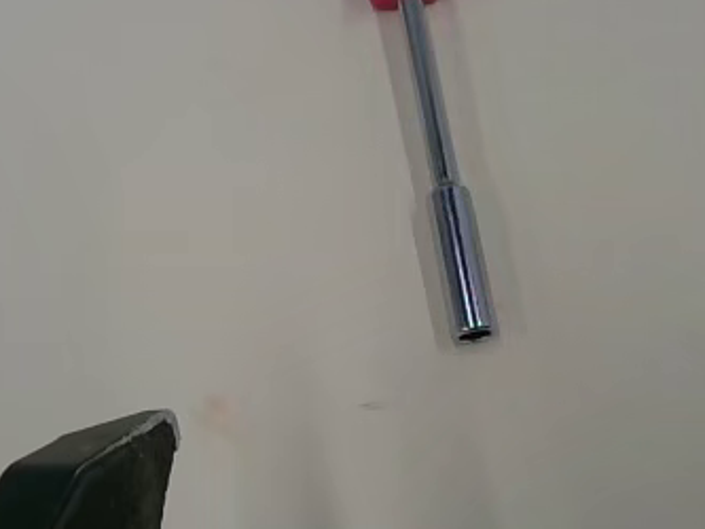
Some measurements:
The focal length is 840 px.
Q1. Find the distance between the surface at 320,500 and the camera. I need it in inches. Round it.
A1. about 6 inches

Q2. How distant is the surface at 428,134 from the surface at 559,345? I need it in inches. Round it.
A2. about 2 inches

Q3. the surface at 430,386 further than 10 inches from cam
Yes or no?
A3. no

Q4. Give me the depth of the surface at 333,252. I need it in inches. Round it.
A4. about 7 inches

